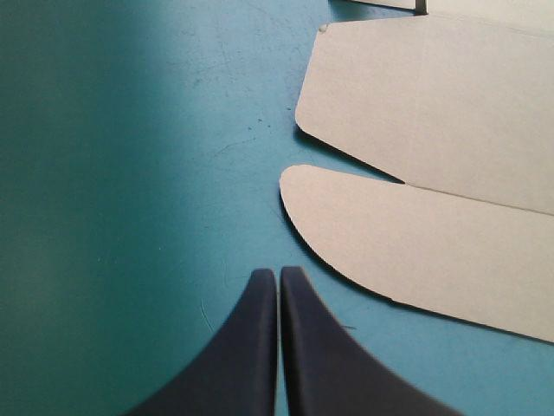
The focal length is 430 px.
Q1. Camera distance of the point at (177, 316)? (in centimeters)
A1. 27.8 centimeters from the camera.

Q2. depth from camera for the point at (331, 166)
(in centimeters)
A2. Roughly 36.5 centimeters from the viewpoint.

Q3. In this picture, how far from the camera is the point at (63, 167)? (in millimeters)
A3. Its depth is about 348 millimeters.

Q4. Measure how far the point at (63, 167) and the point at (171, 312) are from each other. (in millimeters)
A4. ~157 millimeters

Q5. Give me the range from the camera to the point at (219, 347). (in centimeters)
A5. 7.9 centimeters from the camera.

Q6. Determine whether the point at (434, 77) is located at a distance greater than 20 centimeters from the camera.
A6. yes

